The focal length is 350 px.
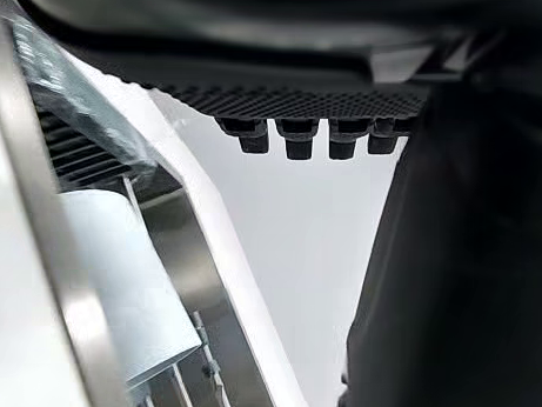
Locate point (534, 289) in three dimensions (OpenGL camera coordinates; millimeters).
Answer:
(35, -11, -43)

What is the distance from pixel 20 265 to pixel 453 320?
149 millimetres

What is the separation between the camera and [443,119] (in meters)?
0.047

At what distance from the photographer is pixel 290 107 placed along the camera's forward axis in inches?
2.89

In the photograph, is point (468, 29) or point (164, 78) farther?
point (164, 78)

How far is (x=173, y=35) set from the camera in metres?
0.050

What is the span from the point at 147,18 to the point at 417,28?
35 millimetres

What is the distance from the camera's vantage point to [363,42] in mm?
44

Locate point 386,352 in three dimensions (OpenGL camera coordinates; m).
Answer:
(0.019, -0.025, -0.056)

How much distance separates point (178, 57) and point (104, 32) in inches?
0.41

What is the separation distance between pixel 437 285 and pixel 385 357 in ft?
0.056

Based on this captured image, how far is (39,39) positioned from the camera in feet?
0.673

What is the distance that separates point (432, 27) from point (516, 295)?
3.6 cm

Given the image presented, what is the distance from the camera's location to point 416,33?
4.2 cm

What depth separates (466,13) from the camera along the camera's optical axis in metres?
0.038

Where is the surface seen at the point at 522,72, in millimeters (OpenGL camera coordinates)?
(32, 17, -42)

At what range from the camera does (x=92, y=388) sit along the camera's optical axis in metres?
0.142

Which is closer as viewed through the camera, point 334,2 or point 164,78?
point 334,2

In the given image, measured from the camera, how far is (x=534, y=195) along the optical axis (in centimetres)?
4.1

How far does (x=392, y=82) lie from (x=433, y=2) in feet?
0.041
